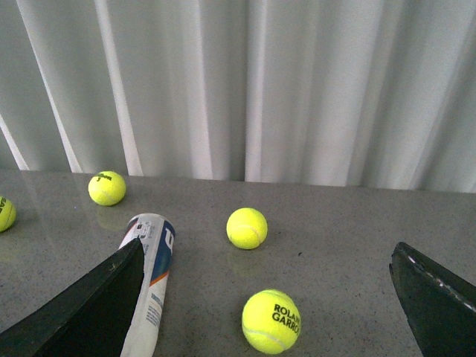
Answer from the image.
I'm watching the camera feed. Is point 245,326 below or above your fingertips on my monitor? below
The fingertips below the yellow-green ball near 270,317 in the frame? no
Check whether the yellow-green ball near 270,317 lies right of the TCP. yes
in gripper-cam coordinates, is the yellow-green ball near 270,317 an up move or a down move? down
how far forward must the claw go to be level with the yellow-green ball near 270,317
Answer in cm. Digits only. 12.7
